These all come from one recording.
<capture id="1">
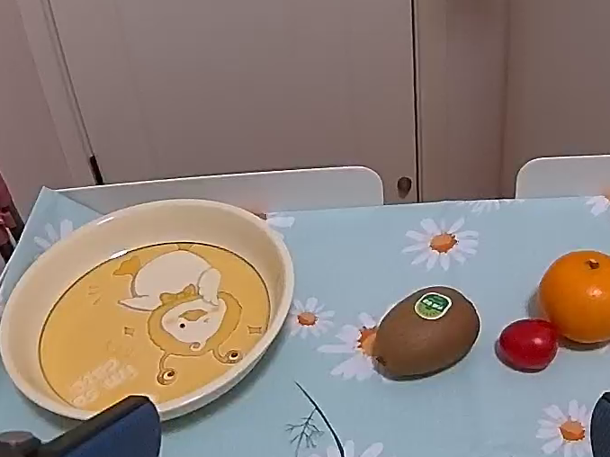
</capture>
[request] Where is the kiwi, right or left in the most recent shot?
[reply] right
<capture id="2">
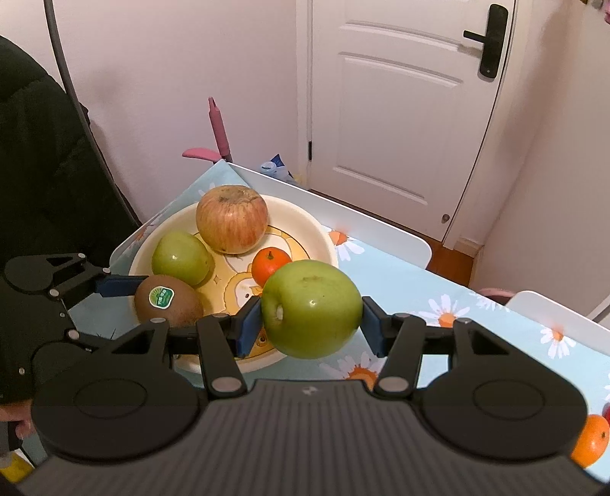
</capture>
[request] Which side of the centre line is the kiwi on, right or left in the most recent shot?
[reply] left
